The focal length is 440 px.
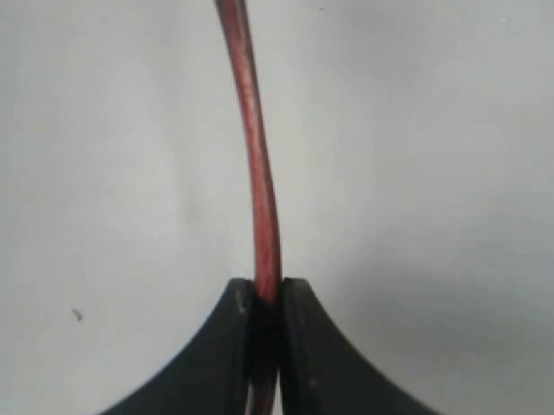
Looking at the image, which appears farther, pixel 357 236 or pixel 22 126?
pixel 357 236

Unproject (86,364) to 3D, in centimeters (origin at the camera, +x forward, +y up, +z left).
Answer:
(15.1, -5.2, 6.4)

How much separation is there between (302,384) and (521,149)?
196 millimetres

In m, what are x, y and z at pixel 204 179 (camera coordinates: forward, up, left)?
(0.163, 0.010, 0.027)

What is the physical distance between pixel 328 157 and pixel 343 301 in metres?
0.060

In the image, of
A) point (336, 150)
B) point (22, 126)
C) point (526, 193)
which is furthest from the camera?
point (526, 193)

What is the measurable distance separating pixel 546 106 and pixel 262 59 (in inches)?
5.96

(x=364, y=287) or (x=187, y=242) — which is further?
(x=364, y=287)

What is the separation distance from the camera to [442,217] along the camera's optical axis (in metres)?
0.204

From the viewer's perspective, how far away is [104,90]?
0.148m

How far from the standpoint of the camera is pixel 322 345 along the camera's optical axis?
0.276 ft

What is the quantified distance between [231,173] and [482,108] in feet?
0.413

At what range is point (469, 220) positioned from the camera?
21.0 cm

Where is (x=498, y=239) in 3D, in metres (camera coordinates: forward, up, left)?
(0.218, -0.015, -0.107)

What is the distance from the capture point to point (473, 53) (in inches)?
8.10

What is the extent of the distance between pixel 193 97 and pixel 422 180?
0.350 ft

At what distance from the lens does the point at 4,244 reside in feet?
0.460

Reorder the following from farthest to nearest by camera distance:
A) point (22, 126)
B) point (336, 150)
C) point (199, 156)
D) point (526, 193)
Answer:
point (526, 193) > point (336, 150) > point (199, 156) > point (22, 126)

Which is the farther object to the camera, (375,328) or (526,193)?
(526,193)

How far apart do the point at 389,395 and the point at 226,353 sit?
0.094 feet

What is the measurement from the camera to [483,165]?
21.2 cm

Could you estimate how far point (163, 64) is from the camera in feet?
0.509

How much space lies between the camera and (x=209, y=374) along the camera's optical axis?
0.240 ft
